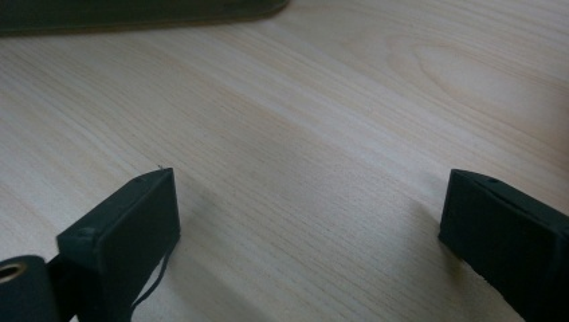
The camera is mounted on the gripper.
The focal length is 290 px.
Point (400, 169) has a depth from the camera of 0.110 meters.
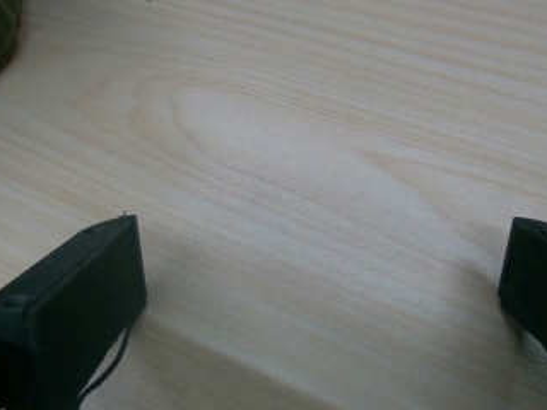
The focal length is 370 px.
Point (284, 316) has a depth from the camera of 0.096 meters.
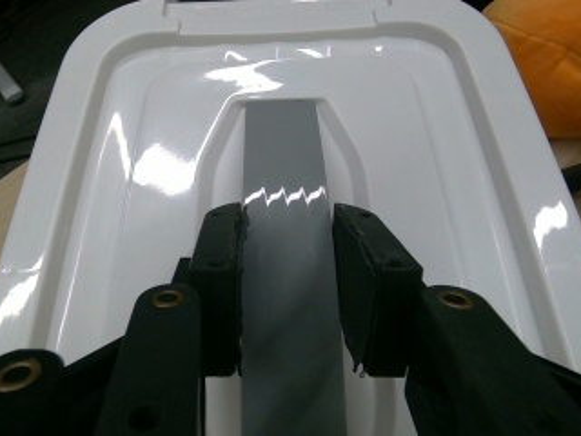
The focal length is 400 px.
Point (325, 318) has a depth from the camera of 0.095 meters.
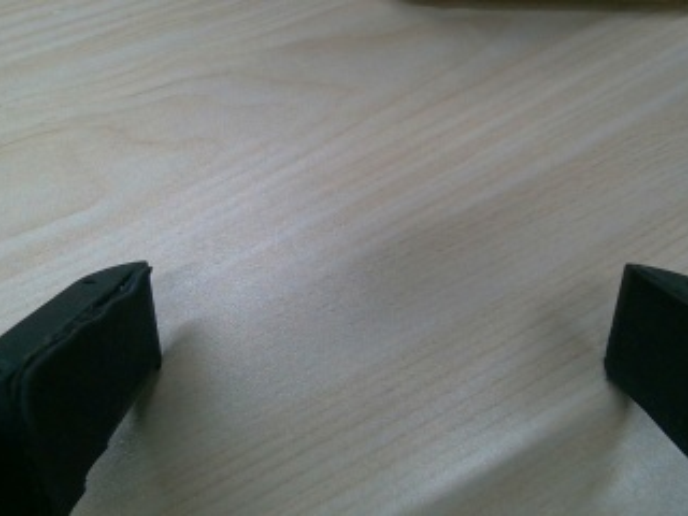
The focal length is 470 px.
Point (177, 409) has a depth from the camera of 0.096 meters.
